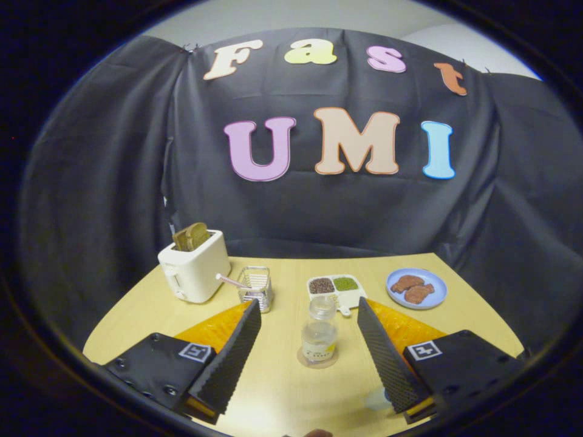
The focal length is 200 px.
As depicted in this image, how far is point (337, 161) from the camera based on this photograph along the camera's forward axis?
2.390 feet

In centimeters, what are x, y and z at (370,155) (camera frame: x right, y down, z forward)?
(30.7, -29.1, 71.0)

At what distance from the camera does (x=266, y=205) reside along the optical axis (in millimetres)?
813

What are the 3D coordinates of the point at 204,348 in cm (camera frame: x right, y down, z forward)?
(-4.3, 6.7, 6.6)

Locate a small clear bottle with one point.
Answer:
[320,330]

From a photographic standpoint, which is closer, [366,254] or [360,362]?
[360,362]

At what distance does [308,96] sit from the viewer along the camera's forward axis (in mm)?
659

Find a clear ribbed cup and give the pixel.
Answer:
[255,289]

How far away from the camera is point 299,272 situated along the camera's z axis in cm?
59.6

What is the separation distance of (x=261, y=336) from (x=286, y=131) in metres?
0.771

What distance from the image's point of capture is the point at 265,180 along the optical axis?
783 millimetres

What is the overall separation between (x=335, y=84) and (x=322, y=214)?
0.647 metres

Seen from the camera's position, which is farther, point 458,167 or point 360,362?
point 458,167

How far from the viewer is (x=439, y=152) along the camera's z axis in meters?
0.658

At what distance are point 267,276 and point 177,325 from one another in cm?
28.4

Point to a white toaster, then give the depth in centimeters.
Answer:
(194,274), 41.8 centimeters

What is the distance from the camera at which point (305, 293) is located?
19.51 inches

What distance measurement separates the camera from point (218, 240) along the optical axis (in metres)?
0.535

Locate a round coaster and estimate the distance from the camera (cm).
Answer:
(317,365), 27.0 cm

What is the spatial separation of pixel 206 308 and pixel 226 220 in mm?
484

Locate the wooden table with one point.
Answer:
(286,388)

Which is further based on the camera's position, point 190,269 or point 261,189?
point 261,189
